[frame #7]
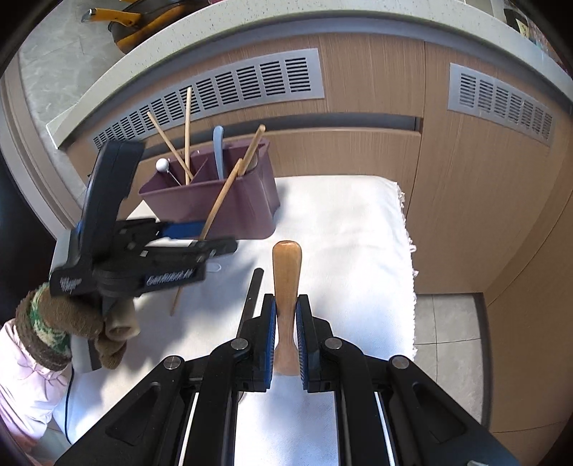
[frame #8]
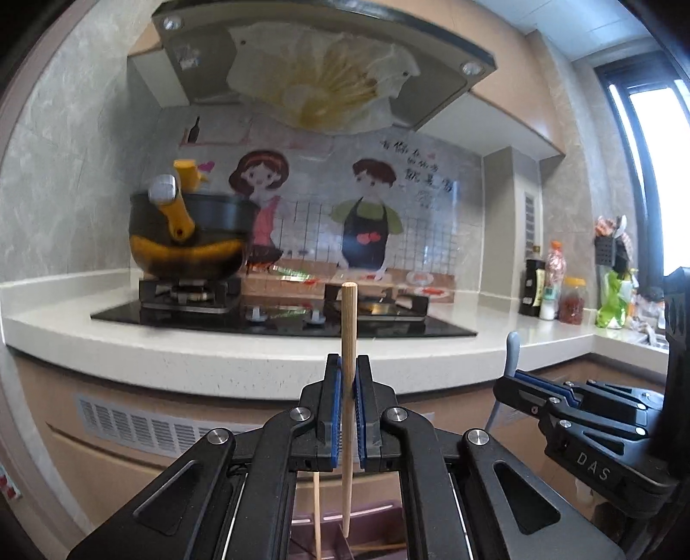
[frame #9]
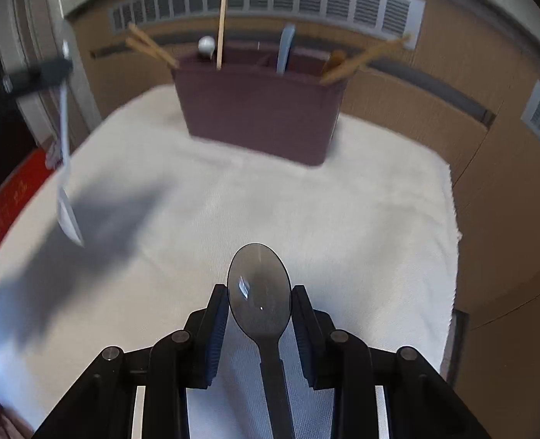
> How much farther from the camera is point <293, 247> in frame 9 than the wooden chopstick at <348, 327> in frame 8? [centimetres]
9.2 centimetres
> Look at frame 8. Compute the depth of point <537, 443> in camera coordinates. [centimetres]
~49.9 centimetres
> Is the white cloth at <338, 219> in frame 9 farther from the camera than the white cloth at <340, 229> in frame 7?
No
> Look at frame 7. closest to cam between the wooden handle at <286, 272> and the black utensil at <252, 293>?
The wooden handle
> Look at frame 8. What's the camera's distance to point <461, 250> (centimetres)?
~101.2 centimetres
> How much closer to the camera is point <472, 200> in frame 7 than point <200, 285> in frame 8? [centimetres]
19.9 centimetres
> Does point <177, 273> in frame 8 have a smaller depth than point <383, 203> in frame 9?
No
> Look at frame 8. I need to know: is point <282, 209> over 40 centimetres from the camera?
Yes
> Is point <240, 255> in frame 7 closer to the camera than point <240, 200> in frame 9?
No
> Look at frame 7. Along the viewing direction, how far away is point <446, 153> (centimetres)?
~27.4 centimetres
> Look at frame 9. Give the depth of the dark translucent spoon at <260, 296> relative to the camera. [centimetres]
~11.2 centimetres
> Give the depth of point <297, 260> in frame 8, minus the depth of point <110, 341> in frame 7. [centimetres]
71.2 centimetres
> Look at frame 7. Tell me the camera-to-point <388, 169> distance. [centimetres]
~33.1 centimetres
